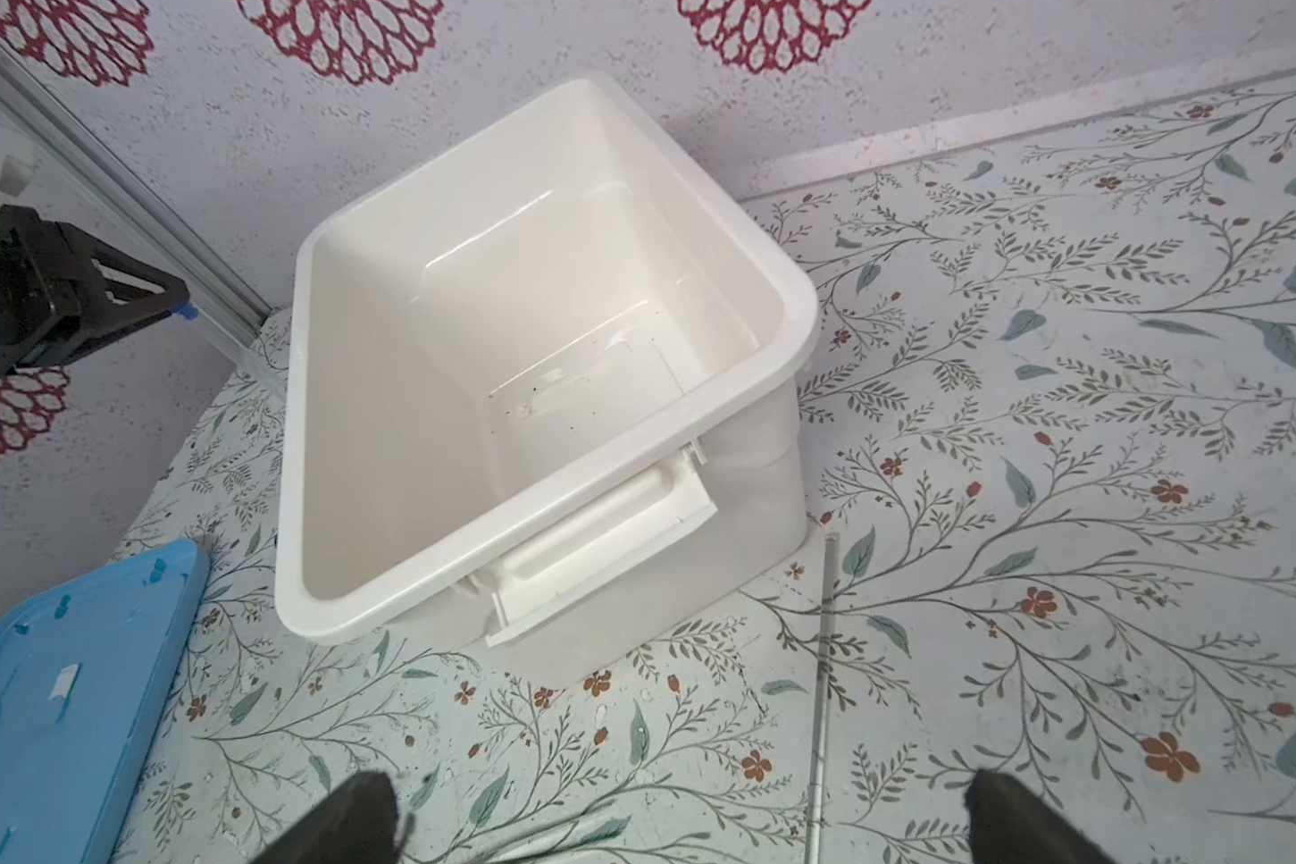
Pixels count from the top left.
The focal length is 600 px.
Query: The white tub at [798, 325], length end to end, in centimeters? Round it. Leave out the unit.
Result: 37
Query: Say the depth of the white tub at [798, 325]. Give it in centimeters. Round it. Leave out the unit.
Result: 22
